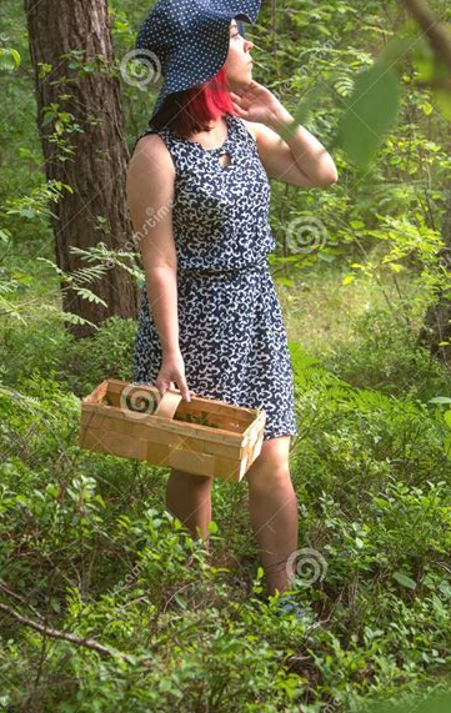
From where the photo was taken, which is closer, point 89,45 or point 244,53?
point 244,53

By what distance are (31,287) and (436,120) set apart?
5052 millimetres

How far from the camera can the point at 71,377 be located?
5644 mm

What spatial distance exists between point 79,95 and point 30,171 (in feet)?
24.9

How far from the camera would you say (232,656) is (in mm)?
2809

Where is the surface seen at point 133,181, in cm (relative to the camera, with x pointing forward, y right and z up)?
(340, -31, 60)

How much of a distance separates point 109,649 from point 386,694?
83cm

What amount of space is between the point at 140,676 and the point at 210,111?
6.06 feet

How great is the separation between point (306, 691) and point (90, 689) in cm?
87

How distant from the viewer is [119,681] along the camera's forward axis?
269 centimetres

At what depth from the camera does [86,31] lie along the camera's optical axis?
5974mm

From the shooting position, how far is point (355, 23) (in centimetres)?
1055

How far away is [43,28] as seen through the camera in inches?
235

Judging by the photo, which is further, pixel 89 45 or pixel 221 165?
pixel 89 45

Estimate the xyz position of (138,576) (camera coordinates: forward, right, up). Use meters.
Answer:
(3.46, -0.30, -0.75)

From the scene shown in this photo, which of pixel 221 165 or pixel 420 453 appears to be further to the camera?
pixel 420 453

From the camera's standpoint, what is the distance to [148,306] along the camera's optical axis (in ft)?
11.8

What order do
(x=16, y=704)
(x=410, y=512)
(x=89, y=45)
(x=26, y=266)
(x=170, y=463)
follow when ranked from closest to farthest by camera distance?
(x=16, y=704) < (x=170, y=463) < (x=410, y=512) < (x=89, y=45) < (x=26, y=266)

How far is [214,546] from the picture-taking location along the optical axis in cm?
393

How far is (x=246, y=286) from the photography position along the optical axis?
3557mm

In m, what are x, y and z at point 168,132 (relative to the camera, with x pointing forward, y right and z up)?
(3.42, -0.20, 0.77)

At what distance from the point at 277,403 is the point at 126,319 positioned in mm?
2780

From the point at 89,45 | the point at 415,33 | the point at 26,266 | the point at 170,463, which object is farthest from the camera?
the point at 26,266
